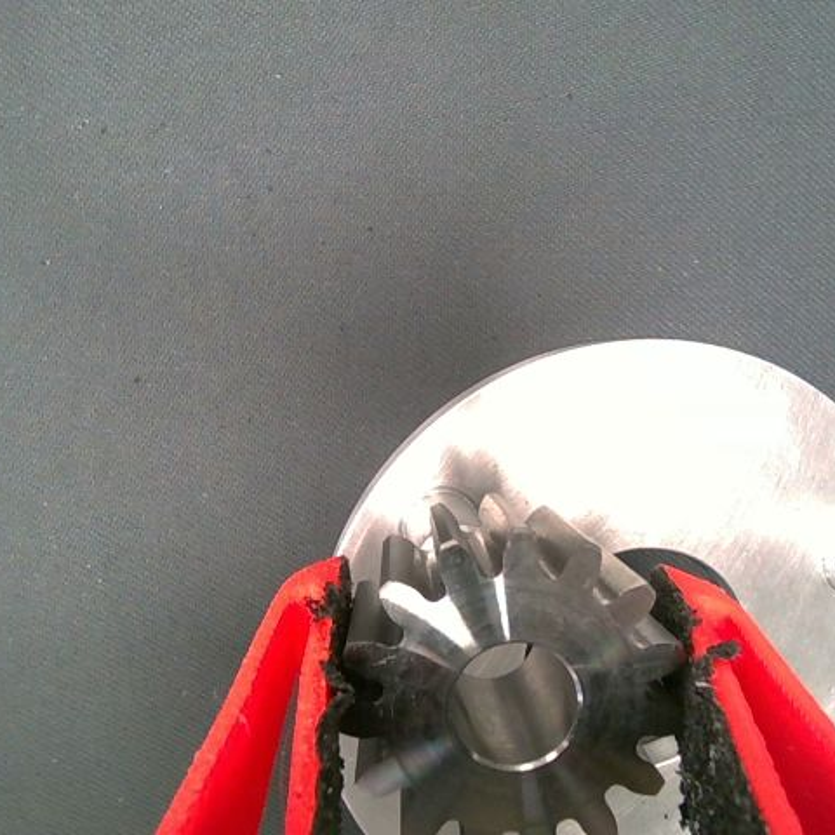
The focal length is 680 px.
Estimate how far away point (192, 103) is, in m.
0.127
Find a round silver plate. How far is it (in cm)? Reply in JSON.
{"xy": [689, 447], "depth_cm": 14.2}
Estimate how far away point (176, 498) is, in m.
0.138
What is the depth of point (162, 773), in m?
0.149
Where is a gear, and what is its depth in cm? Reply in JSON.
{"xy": [507, 656], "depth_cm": 7.8}
